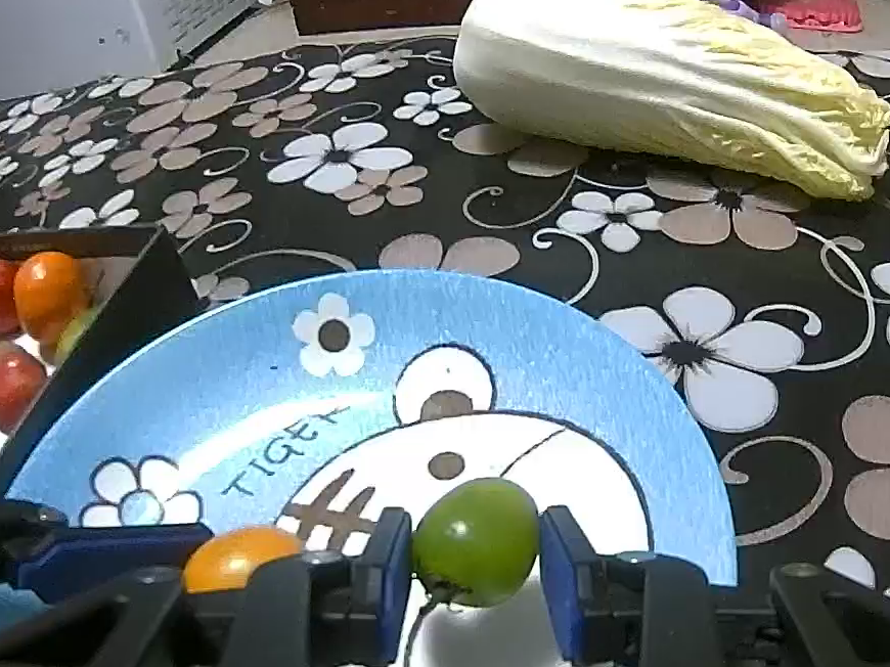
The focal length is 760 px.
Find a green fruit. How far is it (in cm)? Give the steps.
Pixel: (474, 541)
Edges: (475, 479), (475, 607)
Apparent size = 607 − 479 = 128 px
Actual size ≈ 2.5 cm
Distance from the camera = focal length × actual size ÷ apparent size = 760 × 2.5 ÷ 128 = 14.8 cm
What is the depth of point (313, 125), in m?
0.42
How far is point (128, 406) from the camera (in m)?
0.23
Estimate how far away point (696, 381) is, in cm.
24.3
